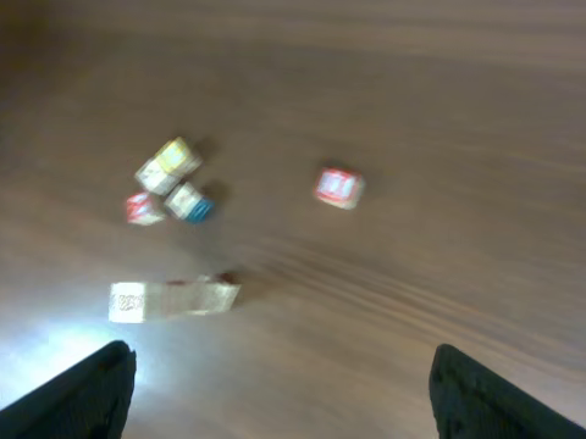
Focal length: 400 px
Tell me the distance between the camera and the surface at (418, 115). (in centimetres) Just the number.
41.6
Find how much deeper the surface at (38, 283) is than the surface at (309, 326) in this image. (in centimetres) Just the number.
13.5
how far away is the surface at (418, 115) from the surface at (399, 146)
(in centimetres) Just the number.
3.8
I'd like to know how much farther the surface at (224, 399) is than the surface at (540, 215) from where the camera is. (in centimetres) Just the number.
6.6
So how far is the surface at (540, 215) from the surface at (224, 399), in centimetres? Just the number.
36.5
